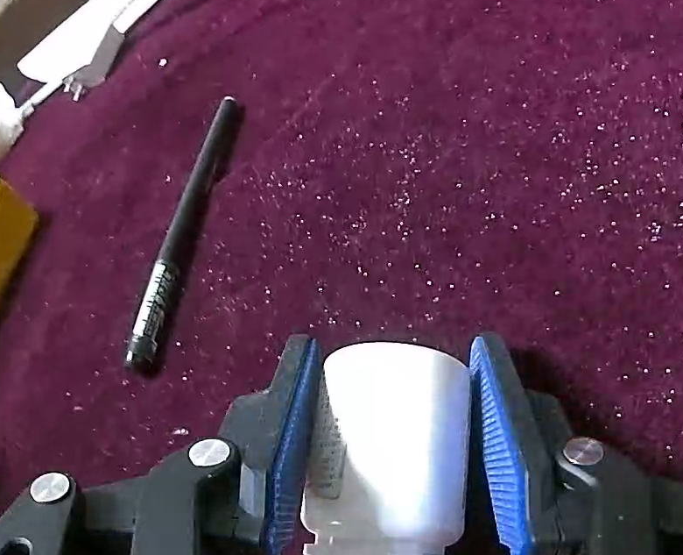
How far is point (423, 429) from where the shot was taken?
3.97 inches

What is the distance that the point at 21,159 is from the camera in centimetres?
43.1

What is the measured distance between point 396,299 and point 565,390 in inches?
2.17

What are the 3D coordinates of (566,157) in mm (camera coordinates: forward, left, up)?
(147, -66, 35)

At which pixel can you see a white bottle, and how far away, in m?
(384, 478), 0.097 m

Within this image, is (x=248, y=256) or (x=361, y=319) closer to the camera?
(x=361, y=319)

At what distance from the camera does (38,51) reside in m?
0.61

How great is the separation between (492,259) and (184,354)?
0.11 metres

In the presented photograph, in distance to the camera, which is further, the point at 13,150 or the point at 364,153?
the point at 13,150

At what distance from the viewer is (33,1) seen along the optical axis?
135.5cm

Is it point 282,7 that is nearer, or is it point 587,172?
point 587,172

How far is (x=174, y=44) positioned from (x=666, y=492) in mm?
410

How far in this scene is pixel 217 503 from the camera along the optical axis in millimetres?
79

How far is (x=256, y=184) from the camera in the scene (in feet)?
0.70

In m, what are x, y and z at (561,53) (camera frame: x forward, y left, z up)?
(0.170, -0.078, 0.079)

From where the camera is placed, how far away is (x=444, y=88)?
19.0cm

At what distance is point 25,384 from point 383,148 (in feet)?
0.66

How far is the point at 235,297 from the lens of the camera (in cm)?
18.5
